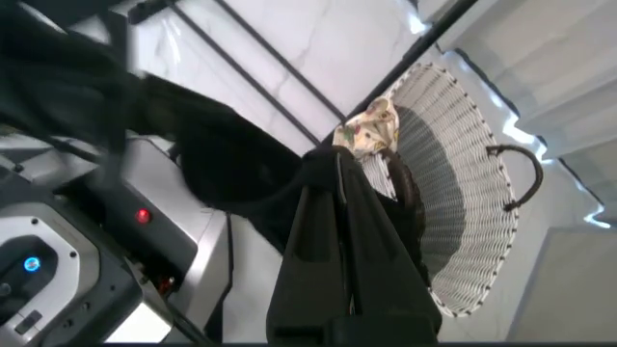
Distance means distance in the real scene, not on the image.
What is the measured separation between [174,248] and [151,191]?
0.414 ft

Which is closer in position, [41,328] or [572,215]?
[41,328]

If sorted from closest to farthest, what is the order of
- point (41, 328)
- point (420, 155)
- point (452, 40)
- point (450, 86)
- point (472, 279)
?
point (41, 328), point (472, 279), point (450, 86), point (420, 155), point (452, 40)

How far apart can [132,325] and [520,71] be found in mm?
1522

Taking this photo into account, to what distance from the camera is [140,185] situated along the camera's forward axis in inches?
25.24

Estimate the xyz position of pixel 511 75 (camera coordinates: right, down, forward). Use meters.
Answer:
(0.858, -0.415, 1.296)

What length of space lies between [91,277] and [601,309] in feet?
4.468

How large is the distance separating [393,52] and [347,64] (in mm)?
232

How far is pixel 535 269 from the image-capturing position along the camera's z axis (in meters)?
1.223

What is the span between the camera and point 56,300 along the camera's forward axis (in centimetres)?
37.0

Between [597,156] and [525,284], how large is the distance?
0.622 m

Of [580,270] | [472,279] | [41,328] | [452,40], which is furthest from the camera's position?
[452,40]

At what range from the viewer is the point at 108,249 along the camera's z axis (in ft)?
1.347

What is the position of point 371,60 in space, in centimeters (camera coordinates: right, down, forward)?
(25.9, -45.5, 124.1)

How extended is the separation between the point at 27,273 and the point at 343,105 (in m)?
0.977

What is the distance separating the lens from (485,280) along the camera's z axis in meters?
0.615

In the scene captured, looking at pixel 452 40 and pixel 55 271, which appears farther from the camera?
pixel 452 40

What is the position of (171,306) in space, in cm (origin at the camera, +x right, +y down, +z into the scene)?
(-18.4, 18.0, 42.4)

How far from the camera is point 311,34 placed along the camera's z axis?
1.188m

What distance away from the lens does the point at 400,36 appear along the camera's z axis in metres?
1.320

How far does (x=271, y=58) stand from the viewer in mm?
1105

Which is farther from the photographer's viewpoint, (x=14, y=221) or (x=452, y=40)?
(x=452, y=40)

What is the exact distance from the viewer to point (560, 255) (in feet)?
3.933
